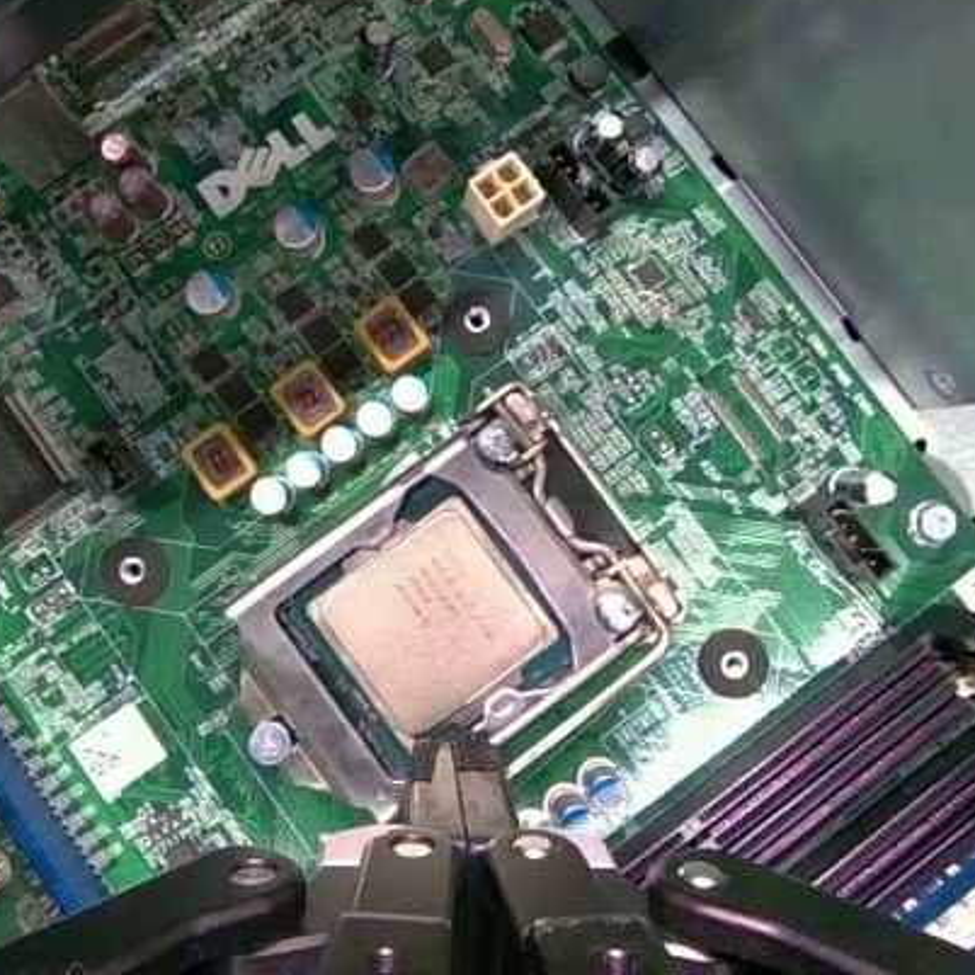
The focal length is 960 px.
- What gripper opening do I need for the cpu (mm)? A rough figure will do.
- 31 millimeters
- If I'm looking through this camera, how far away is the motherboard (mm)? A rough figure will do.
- 170 millimeters
